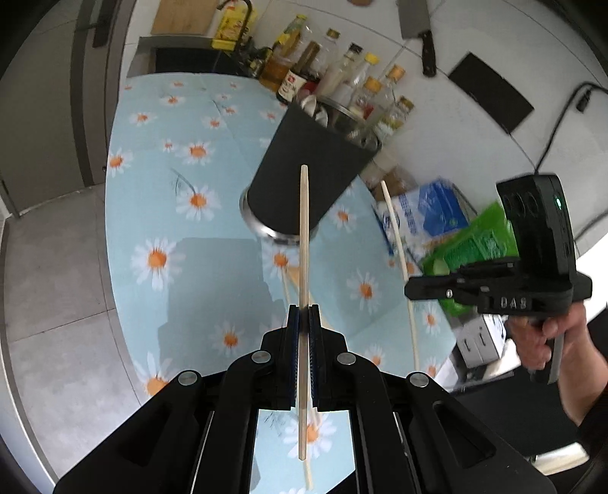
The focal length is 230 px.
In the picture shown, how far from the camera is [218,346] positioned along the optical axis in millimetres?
205

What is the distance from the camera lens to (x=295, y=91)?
51.2cm

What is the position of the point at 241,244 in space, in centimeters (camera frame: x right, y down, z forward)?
(-7.8, -1.2, 27.6)

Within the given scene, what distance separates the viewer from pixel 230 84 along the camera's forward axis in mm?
497

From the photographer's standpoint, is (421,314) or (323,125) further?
(421,314)

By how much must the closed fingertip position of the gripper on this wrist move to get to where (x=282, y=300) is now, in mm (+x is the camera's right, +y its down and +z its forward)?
(-26, 18, 134)

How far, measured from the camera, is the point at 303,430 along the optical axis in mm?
121

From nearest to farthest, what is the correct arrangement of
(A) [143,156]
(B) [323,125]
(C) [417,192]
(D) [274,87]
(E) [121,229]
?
(B) [323,125], (E) [121,229], (A) [143,156], (C) [417,192], (D) [274,87]

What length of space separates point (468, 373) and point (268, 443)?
2.146 m

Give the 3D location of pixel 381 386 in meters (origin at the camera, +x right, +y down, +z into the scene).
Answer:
(0.024, 0.042, 0.064)

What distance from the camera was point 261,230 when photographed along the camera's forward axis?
29.4 cm

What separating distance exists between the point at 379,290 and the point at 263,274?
180 mm

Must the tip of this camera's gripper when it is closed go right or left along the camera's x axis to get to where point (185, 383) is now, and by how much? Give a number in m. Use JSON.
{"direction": "left", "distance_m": 0.039}

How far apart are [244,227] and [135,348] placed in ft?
0.637

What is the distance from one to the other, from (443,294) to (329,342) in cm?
12.6

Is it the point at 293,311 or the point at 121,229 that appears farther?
the point at 121,229

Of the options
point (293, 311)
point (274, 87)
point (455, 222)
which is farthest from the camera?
point (274, 87)

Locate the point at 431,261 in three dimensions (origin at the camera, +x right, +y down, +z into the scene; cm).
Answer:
(25.1, 1.4, 42.1)

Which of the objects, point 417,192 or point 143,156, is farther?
point 417,192

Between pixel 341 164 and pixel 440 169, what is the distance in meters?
0.319

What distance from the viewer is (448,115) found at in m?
0.345

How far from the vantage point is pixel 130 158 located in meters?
0.253

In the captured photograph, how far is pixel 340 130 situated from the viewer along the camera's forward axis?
0.267 m

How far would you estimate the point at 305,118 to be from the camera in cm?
18.5

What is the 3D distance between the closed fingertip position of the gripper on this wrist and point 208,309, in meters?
0.134

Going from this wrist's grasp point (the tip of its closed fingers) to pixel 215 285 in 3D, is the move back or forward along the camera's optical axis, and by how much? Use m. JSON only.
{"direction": "forward", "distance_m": 0.106}
